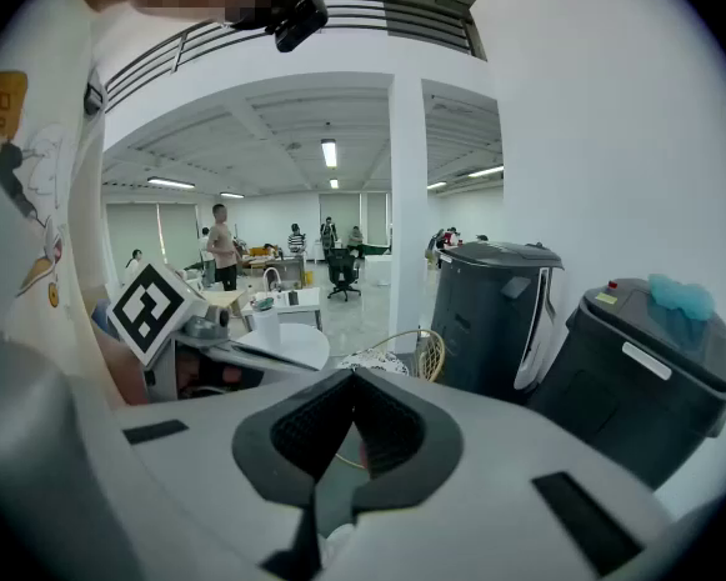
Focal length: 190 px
Prompt: If I'm looking through this camera, how far away is pixel (x=328, y=384)?
Response: 91 millimetres

Prompt: Work out whether pixel (x=278, y=350) or pixel (x=387, y=382) is the more distant one.
Response: Pixel (x=278, y=350)

Prompt: Need the closer of pixel (x=289, y=399) and pixel (x=419, y=178) to the camera.
Response: Pixel (x=289, y=399)

Prompt: Guess how far pixel (x=421, y=251) is from the lens.
Response: 1355 millimetres

Prompt: Please tell me the depth of pixel (x=419, y=174) as seen from the camera.
Response: 1179 millimetres

Prompt: If I drew a straight line from pixel (x=278, y=350) to pixel (x=387, y=382), how long would it be?
Response: 828 millimetres

